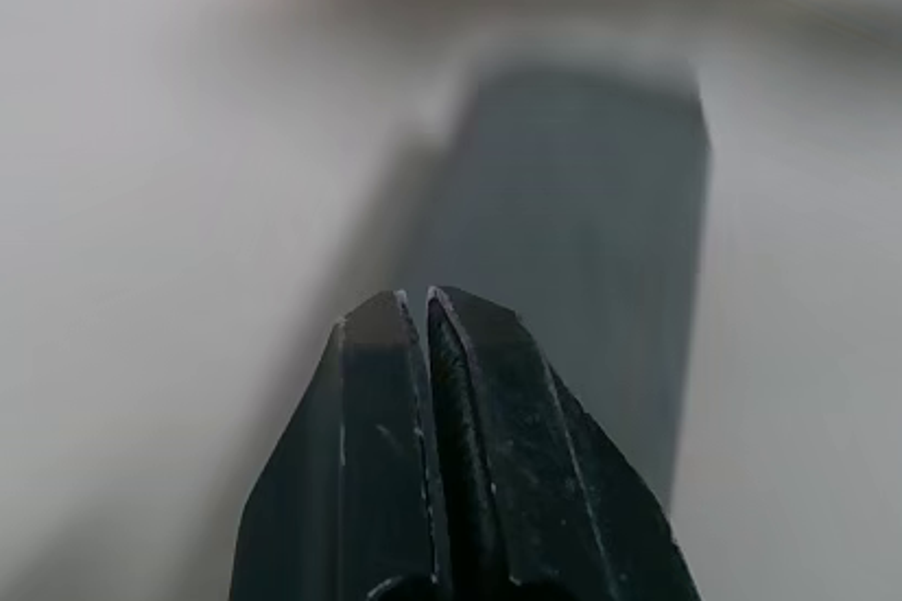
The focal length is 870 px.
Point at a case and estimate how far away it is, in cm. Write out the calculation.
Position in the image: (579, 241)
Endpoints: (403, 256), (696, 291)
Apparent size = sqrt((696 - 403)^2 + (291 - 256)^2) = 295 px
Actual size ≈ 6.3 cm
Depth = focal length * actual size / apparent size = 870 * 6.3 / 295 = 18.6 cm
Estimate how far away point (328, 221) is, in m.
0.206
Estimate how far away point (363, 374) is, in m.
0.074
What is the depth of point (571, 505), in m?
0.063
